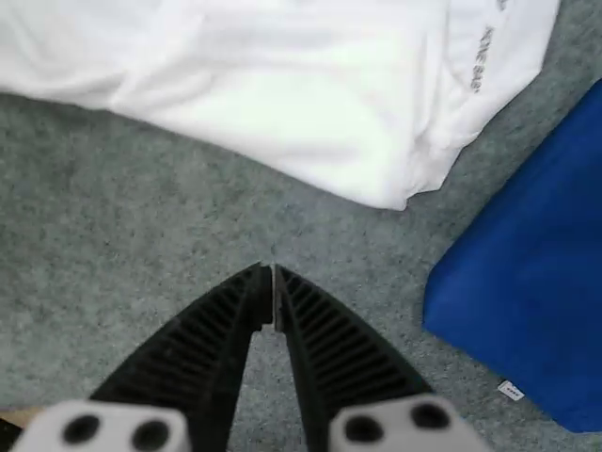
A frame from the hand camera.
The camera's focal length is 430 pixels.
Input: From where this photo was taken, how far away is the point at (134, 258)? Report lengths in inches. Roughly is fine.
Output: around 9 inches
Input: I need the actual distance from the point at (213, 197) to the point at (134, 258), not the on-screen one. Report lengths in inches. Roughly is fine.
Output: around 2 inches
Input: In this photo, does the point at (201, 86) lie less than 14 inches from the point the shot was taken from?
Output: yes
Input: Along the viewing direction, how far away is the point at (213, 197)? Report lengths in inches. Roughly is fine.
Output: around 8 inches
